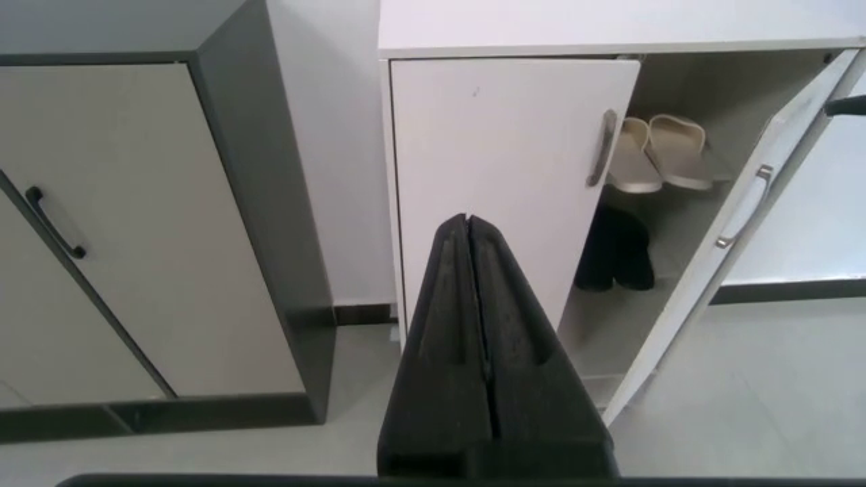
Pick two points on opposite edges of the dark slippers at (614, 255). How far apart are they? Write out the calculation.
Actual size ≈ 13.7 cm
Edge pixels: (614, 209), (614, 283)
Apparent size = 283 - 209 = 74 px
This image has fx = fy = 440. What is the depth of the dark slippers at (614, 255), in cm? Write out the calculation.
Depth = focal length × actual size / apparent size = 440 × 13.7 / 74 = 81.5 cm
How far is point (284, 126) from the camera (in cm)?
76.3
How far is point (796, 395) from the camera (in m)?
1.095
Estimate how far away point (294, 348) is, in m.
0.830
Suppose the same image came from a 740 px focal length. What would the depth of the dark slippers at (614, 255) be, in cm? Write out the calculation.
Depth = focal length × actual size / apparent size = 740 × 13.7 / 74 = 137.0 cm
